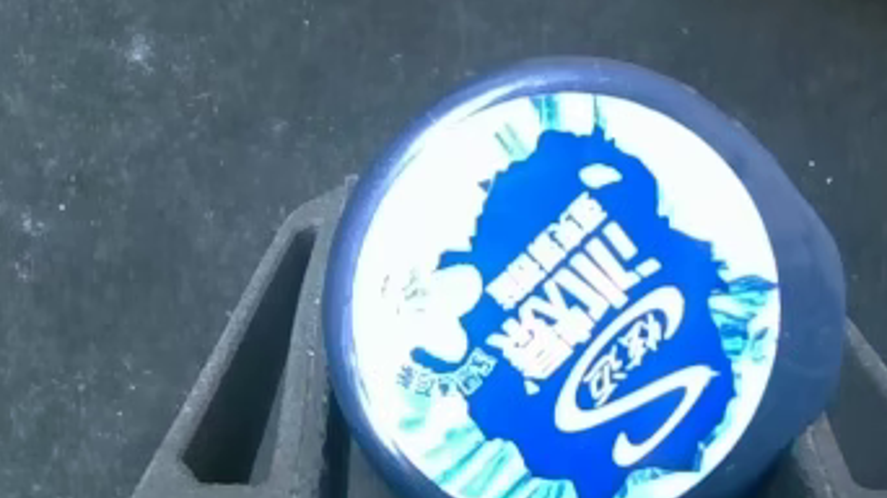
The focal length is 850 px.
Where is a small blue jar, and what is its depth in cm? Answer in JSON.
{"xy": [584, 294], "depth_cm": 8.0}
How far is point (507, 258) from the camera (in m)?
0.080
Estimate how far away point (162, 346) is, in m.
0.152
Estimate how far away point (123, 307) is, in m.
0.152
